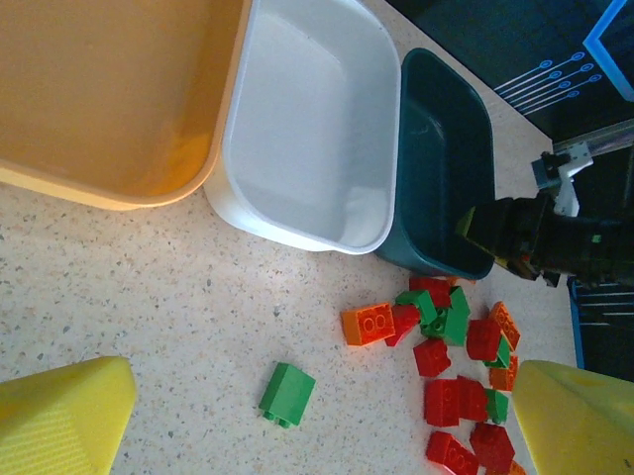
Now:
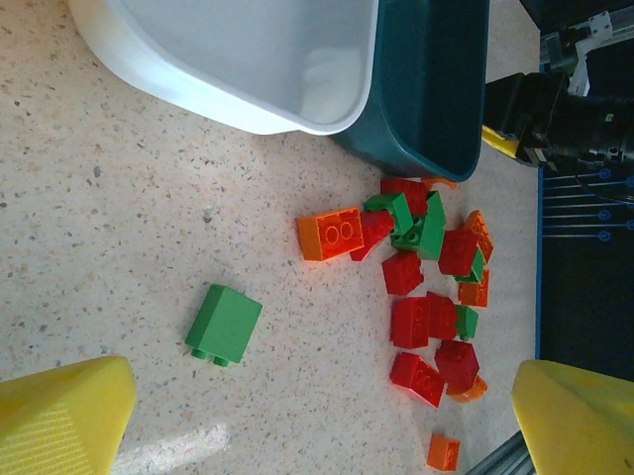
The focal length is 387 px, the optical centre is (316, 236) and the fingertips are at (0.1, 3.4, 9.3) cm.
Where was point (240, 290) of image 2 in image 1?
[299, 367]
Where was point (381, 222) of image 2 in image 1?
[409, 314]
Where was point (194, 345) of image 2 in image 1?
[266, 409]
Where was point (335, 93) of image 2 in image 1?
[367, 222]
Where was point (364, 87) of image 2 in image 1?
[388, 219]
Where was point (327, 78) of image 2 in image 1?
[362, 210]
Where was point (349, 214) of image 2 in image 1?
[382, 308]
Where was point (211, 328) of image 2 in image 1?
[278, 396]
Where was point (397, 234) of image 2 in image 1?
[424, 323]
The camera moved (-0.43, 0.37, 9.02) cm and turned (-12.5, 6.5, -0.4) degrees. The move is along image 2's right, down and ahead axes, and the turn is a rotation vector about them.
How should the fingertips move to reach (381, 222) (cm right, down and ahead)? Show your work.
Match in image 1: (409, 314)
Lens distortion: small
Corrected for the turn = (409, 314) rotated by (12.5, -6.5, 0.4) degrees = (362, 228)
Parallax in x = 362 - 381 = -19 px
Pixels from centre = 362 - 316 = 46 px
Depth = (focal length · move right - pixels from centre · move ahead) / parallax = (387 · (-0.43) - 46 · 9.02) / (-19) = (-166.41 - 414.92) / (-19) = -581.33 / (-19) = 30.6 cm
Right of the camera = (x - centre x) · depth / focal length = (381 - 316) · 30.6 / 387 = 5.1 cm
Down from the camera = (y - centre y) · depth / focal length = (222 - 236) · 30.6 / 387 = -1.1 cm
Offset = (right, down, depth) - fingertips = (5.1, -1.1, 30.6) - (0.1, 3.4, 9.3) = (5.0, -4.5, 21.3) cm
If I closed now, would that point be between the fingertips? no
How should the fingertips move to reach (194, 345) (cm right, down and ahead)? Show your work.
Match in image 1: (266, 409)
Lens distortion: small
Corrected for the turn = (266, 409) rotated by (12.5, -6.5, 0.4) degrees = (225, 317)
Parallax in x = 225 - 194 = 31 px
Pixels from centre = 225 - 316 = -91 px
Depth = (focal length · move right - pixels from centre · move ahead) / parallax = (387 · (-0.43) - (-91) · 9.02) / 31 = (-166.41 - (-820.82)) / 31 = 654.41 / 31 = 21.1 cm
Right of the camera = (x - centre x) · depth / focal length = (194 - 316) · 21.1 / 387 = -6.7 cm
Down from the camera = (y - centre y) · depth / focal length = (345 - 236) · 21.1 / 387 = 5.9 cm
Offset = (right, down, depth) - fingertips = (-6.7, 5.9, 21.1) - (0.1, 3.4, 9.3) = (-6.8, 2.5, 11.8) cm
If I closed now, would that point be between the fingertips? no
